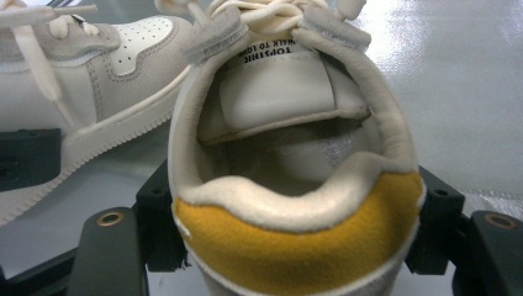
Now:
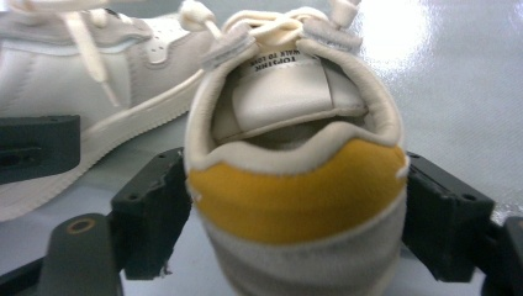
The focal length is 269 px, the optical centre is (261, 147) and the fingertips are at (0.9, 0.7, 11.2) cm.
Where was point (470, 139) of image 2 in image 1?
[452, 134]
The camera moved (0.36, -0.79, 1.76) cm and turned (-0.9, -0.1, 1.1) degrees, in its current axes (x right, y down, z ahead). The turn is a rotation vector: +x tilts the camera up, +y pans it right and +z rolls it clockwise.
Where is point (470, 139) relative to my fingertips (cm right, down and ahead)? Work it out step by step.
Match in image 1: (452, 134)
Lens distortion: small
Corrected for the turn = (452, 134) rotated by (0.9, 0.1, -1.1) degrees = (453, 126)
Shift in x = 453 − 470 = -17 px
Pixels from centre = 453 − 261 = 192 px
Depth = (focal length × move right − pixels from centre × move ahead) ÷ shift = (269 × 0.36 − 192 × 1.76) ÷ (-17) = (96.84 − 337.92) ÷ (-17) = -241.08 ÷ (-17) = 14.2 cm
Right of the camera ≈ 11.2 cm
Down from the camera ≈ -0.4 cm
Offset = (right, down, depth) − fingertips = (11.2, -0.4, 14.2) − (0.9, 0.7, 11.2) = (10.3, -1.1, 3.0) cm
Would the fingertips close on that exact spot? no
